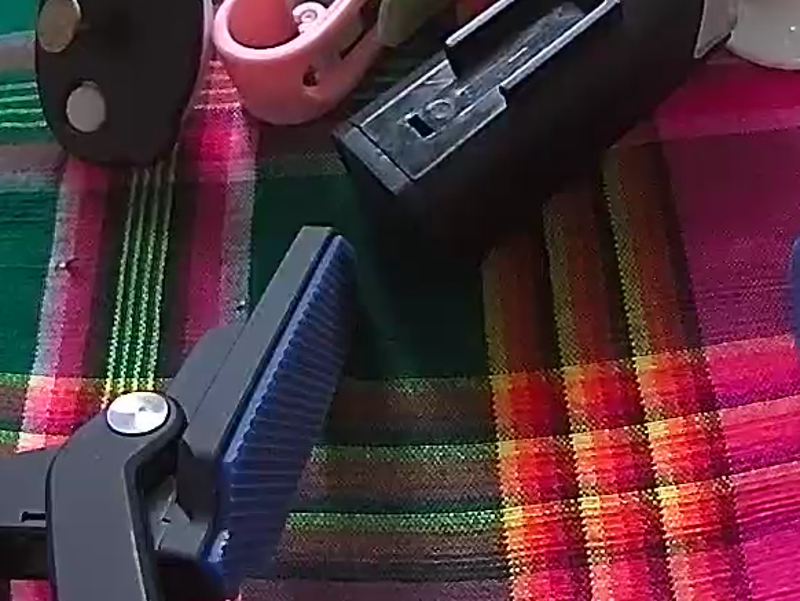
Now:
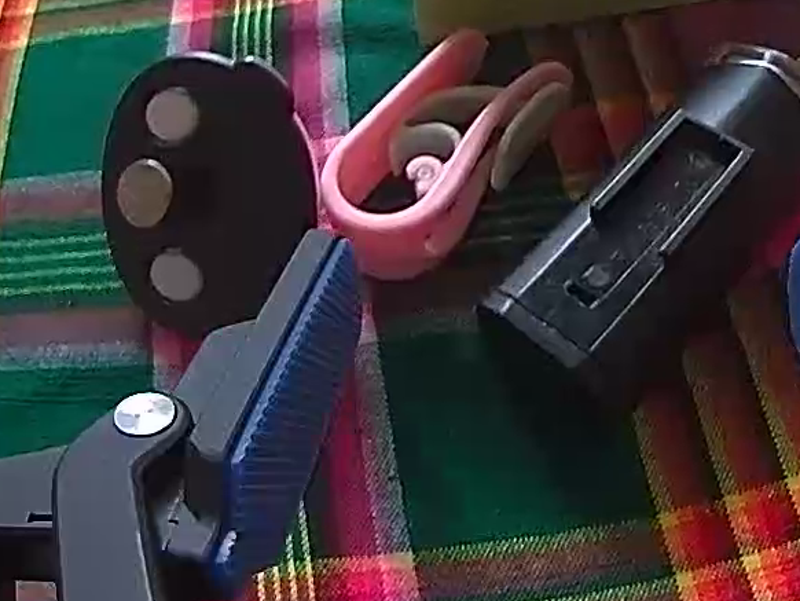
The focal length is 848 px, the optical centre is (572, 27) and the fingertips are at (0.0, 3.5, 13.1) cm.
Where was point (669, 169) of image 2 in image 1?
[535, 19]
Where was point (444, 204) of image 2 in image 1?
[319, 43]
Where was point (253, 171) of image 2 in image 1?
[162, 14]
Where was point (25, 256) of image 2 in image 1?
out of view
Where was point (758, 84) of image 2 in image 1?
out of view
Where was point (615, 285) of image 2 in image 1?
[455, 118]
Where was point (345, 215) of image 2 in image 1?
[228, 49]
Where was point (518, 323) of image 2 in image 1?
[357, 151]
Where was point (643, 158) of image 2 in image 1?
[505, 4]
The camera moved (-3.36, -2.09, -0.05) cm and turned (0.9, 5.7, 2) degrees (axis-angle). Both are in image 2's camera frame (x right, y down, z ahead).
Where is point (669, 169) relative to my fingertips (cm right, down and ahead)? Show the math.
Same point in image 1: (535, 19)
Lens distortion: small
Without the rotation = (535, 19) rotated by (-0.9, -5.7, -2) degrees = (450, 35)
Disparity in x = 450 - 669 = -219 px
Pixels from centre = 450 - 572 = -122 px
Depth = (focal length * move right - pixels from centre * move ahead) / disparity = (848 * (-3.36) - (-122) * (-0.05)) / (-219) = (-2849.28 - 6.1) / (-219) = -2855.38 / (-219) = 13.0 cm
Right of the camera = (x - centre x) * depth / focal length = (669 - 572) * 13.0 / 848 = 1.5 cm
Down from the camera = (y - centre y) * depth / focal length = (169 - 27) * 13.0 / 848 = 2.2 cm
Offset = (right, down, depth) - fingertips = (1.5, 2.2, 13.0) - (0.0, 3.5, 13.1) = (1.5, -1.3, -0.1) cm
Between the fingers? maybe
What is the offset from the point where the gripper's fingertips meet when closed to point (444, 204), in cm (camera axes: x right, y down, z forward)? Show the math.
Same point in image 1: (319, 43)
Lens distortion: small
Without the rotation = (319, 43) rotated by (-0.9, -5.7, -2) degrees = (225, 68)
Disparity in x = 225 - 444 = -219 px
Pixels from centre = 225 - 572 = -347 px
Depth = (focal length * move right - pixels from centre * move ahead) / disparity = (848 * (-3.36) - (-347) * (-0.05)) / (-219) = (-2849.28 - 17.35) / (-219) = -2866.63 / (-219) = 13.1 cm
Right of the camera = (x - centre x) * depth / focal length = (444 - 572) * 13.1 / 848 = -2.0 cm
Down from the camera = (y - centre y) * depth / focal length = (204 - 27) * 13.1 / 848 = 2.7 cm
Offset = (right, down, depth) - fingertips = (-2.0, 2.7, 13.1) - (0.0, 3.5, 13.1) = (-2.0, -0.8, 0.0) cm
Between the fingers? maybe
